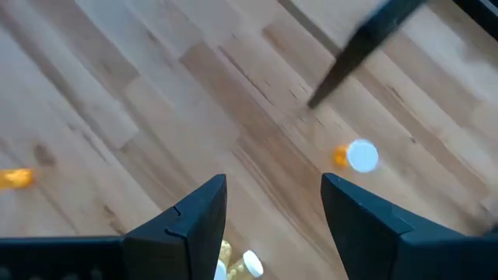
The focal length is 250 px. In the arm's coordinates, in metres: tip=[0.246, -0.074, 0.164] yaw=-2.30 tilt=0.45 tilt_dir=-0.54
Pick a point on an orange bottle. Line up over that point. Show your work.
Orange bottle: at (357, 155)
Where the gripper would land: (277, 170)
Offset right in the picture ~ 0.069 m
Offset up in the picture ~ 0.014 m
Picture right, in the arm's axes = (cos(yaw), sin(yaw)) = (cos(-2.30), sin(-2.30)) = (-0.666, -0.746)
Picture up, in the arm's axes = (-sin(yaw), cos(yaw)) = (0.746, -0.666)
Move = offset right * picture right + offset up * picture up = 0.069 * (-0.666, -0.746) + 0.014 * (0.746, -0.666) = (-0.036, -0.061) m
New position = tip + move = (0.246, -0.074) + (-0.036, -0.061) = (0.210, -0.135) m
Distance to move = sqrt((-0.036)**2 + (-0.061)**2) = 0.071 m
Lined up to begin with (within 0.02 m)? 0.071 >= 0.02, so no
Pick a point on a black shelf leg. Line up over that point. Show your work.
Black shelf leg: at (373, 47)
Where the gripper would land: (277, 170)
Offset right in the picture ~ 0.045 m
Offset up in the picture ~ 0.063 m
Picture right, in the arm's axes = (cos(yaw), sin(yaw)) = (cos(-2.30), sin(-2.30)) = (-0.666, -0.746)
Picture up, in the arm's axes = (-sin(yaw), cos(yaw)) = (0.746, -0.666)
Move = offset right * picture right + offset up * picture up = 0.045 * (-0.666, -0.746) + 0.063 * (0.746, -0.666) = (0.017, -0.076) m
New position = tip + move = (0.246, -0.074) + (0.017, -0.076) = (0.263, -0.150) m
Distance to move = sqrt(0.017**2 + (-0.076)**2) = 0.078 m
Lined up to begin with (within 0.02 m)? 0.078 >= 0.02, so no
